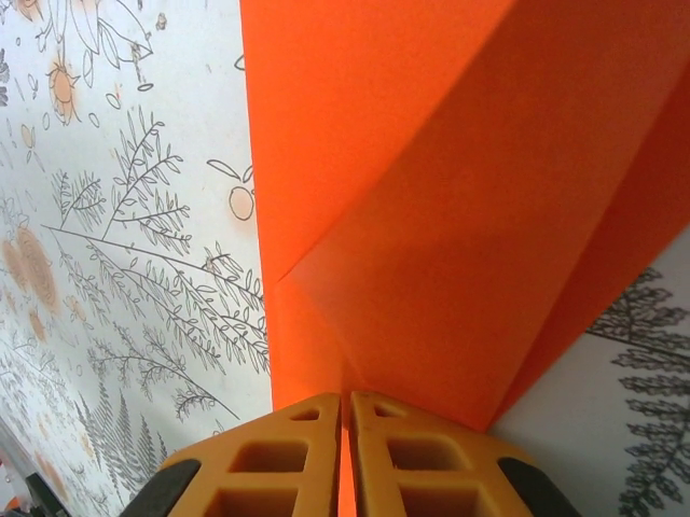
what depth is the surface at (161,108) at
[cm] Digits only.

10.7

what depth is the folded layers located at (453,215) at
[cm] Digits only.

6.7

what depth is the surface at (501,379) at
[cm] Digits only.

7.0

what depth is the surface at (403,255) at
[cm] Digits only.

7.5

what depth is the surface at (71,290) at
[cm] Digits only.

19.2

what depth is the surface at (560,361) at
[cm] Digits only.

6.3

